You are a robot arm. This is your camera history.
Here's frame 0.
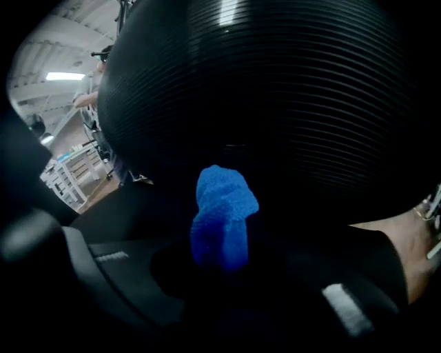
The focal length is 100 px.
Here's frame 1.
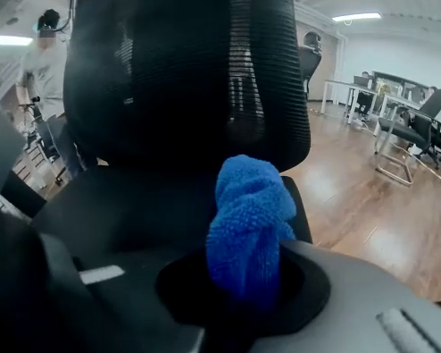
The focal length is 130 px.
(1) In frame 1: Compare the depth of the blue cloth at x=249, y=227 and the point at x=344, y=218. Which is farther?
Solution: The point at x=344, y=218
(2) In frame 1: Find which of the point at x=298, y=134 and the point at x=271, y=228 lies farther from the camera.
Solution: The point at x=298, y=134
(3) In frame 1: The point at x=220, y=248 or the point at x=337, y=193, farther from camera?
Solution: The point at x=337, y=193
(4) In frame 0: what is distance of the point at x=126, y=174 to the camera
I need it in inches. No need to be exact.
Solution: 37 inches
